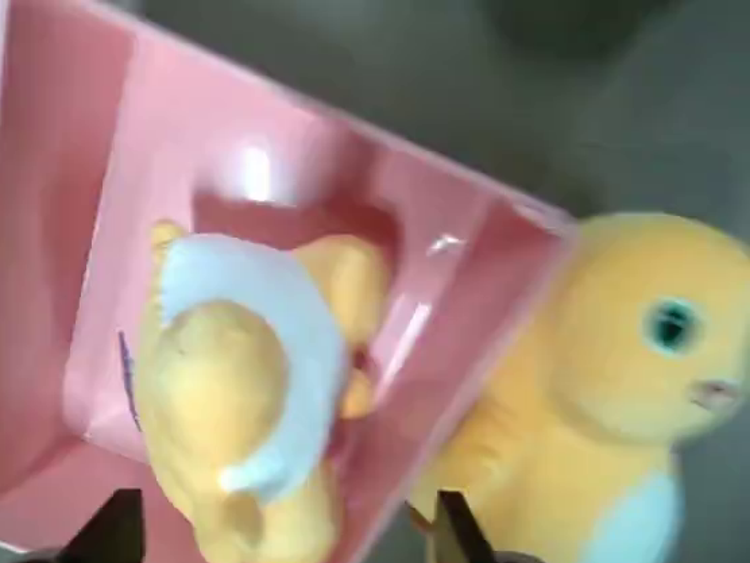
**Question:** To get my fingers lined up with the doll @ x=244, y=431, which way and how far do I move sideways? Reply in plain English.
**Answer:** Looks like 0.027m left.

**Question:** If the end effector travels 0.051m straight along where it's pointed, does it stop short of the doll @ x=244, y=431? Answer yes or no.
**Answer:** yes

